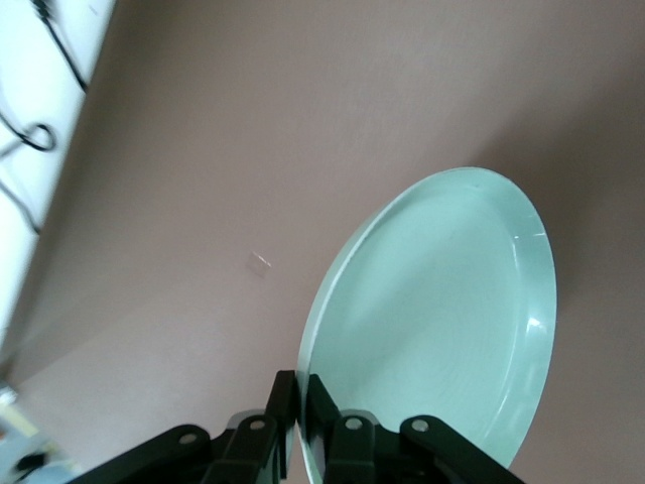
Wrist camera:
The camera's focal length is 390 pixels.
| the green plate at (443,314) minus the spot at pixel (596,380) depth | -18.1 cm |
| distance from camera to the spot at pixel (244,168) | 41.8 cm |
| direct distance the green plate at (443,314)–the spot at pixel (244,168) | 28.5 cm |
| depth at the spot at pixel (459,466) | 9.5 cm |
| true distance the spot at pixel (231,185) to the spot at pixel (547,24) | 32.1 cm |
